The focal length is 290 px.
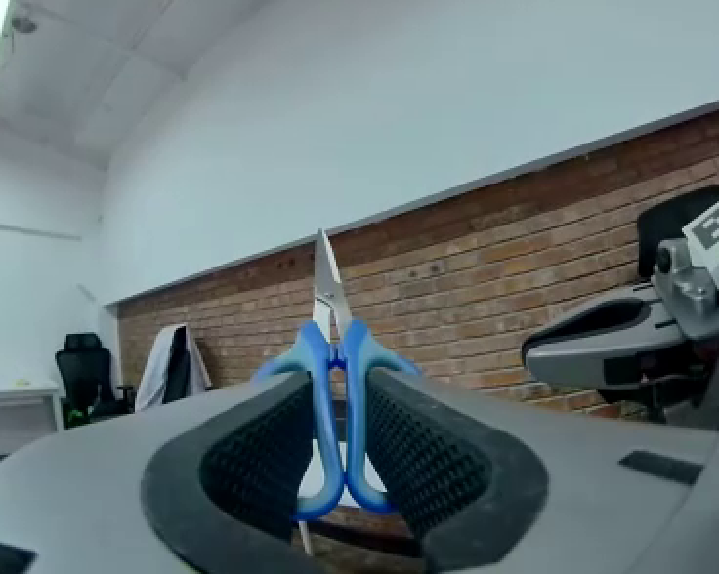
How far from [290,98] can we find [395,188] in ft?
2.610

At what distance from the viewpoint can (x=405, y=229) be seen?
1.162 metres

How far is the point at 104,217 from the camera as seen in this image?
2.592 m

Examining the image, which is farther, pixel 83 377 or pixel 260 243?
pixel 83 377

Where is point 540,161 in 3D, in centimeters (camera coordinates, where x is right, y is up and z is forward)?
(58.7, 37.9, 81.3)

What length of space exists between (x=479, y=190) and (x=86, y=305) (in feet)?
11.967

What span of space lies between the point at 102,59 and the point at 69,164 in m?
1.516

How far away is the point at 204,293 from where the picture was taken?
1.803 meters

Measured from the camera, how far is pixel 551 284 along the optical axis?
0.919 metres

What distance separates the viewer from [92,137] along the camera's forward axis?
89.51 inches

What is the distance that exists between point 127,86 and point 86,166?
4.495 feet

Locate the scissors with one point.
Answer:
(337,397)

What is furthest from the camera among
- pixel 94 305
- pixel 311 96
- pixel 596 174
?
pixel 94 305

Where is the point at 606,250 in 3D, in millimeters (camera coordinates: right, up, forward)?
(818, 86, 828)

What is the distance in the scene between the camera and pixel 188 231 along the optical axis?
1.657 meters

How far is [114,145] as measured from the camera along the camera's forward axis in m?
2.500

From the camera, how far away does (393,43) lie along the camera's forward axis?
3.264ft

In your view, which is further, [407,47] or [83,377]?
[83,377]
